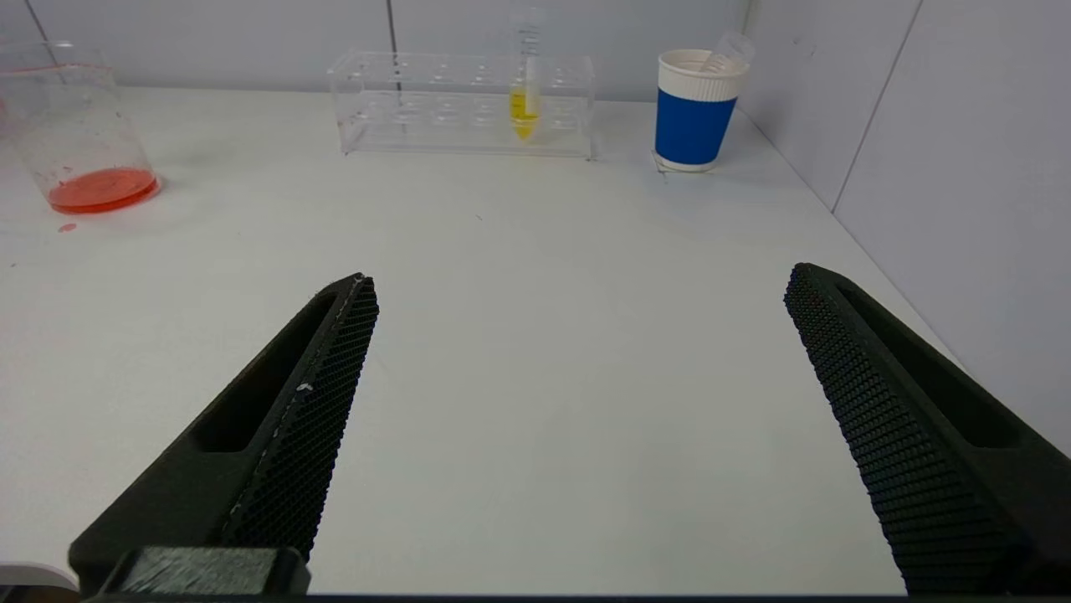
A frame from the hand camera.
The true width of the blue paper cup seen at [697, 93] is 6.4 cm.
